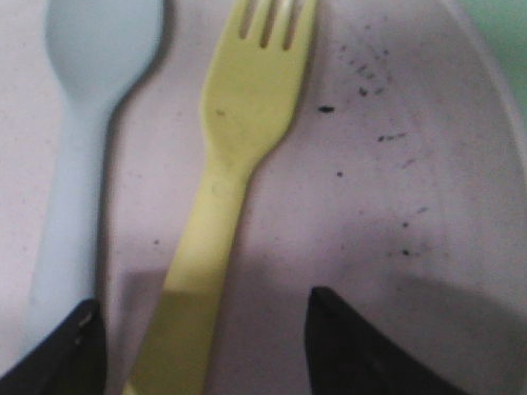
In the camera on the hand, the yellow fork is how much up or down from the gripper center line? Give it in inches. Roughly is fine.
2 inches up.
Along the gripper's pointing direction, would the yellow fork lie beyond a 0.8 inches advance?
Yes.
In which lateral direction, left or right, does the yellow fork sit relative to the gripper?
Right.
